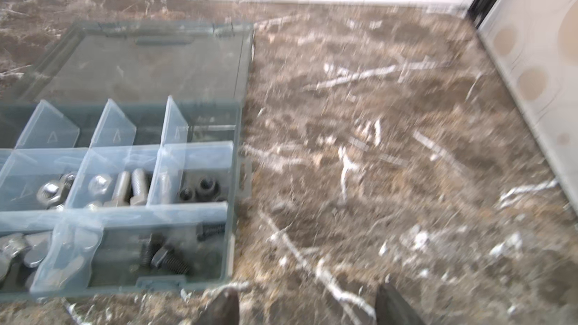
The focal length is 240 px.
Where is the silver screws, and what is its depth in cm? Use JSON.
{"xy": [127, 187], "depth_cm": 27.5}
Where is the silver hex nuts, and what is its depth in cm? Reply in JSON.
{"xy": [50, 190], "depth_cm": 27.0}
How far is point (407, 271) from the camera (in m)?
0.26
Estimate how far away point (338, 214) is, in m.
0.29
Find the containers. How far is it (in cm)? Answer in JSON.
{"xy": [193, 211], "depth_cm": 23.5}
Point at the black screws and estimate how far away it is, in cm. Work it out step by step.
Location: (167, 257)
Opposite edges: (154, 255), (190, 267)
Size in the image = sqrt((190 - 154)^2 + (267 - 255)^2) = 38 px
Physical size: about 3.7 cm
Distance = focal length * physical size / size in the image = 240 * 3.7 / 38 = 23.4 cm
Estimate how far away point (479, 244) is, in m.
0.28
